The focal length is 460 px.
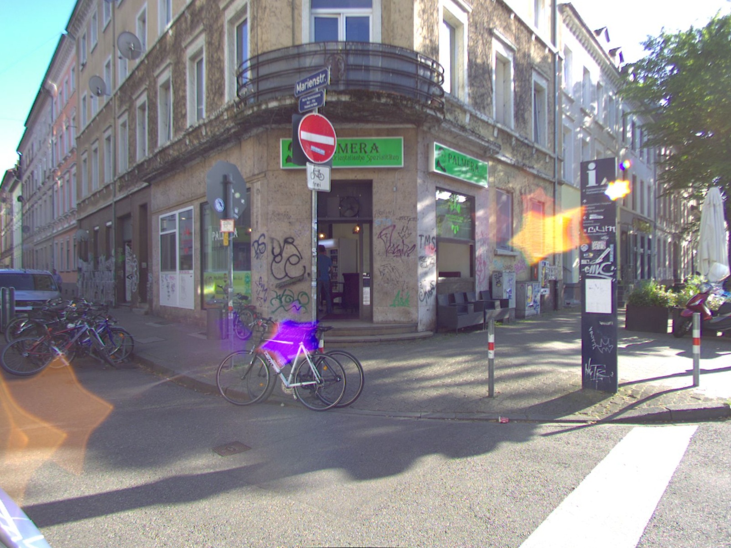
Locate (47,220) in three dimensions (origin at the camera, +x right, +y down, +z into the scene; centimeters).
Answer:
(-2378, -387, 3375)

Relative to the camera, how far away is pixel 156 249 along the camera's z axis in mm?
14568

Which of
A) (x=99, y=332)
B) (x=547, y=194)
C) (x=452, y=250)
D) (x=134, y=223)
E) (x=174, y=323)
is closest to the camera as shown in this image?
(x=99, y=332)

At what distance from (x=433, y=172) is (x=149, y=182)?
390 inches

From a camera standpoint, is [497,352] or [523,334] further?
[523,334]

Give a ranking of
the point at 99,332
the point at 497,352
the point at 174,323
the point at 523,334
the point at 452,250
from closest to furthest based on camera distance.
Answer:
the point at 497,352, the point at 99,332, the point at 523,334, the point at 452,250, the point at 174,323

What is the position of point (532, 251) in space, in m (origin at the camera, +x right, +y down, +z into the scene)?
(5.24, -0.68, 14.33)

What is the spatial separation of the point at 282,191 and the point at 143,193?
9.17 m

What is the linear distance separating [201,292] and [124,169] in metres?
9.65

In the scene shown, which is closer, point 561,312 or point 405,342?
point 405,342

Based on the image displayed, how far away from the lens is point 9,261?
2313 inches

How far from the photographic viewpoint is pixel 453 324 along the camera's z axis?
9.55 m

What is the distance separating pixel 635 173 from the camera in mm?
25878

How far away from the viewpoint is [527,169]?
13.7m

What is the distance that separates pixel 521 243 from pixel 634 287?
9.63 metres

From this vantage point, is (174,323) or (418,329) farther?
(174,323)

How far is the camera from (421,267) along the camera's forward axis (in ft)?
31.1

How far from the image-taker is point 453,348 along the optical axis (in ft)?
27.4

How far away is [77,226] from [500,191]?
2283cm

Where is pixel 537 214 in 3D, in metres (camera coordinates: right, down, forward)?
(5.61, -1.87, 14.96)

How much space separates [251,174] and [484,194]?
577 cm

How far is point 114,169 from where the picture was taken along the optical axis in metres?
18.9

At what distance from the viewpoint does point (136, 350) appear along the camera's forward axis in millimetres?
9265
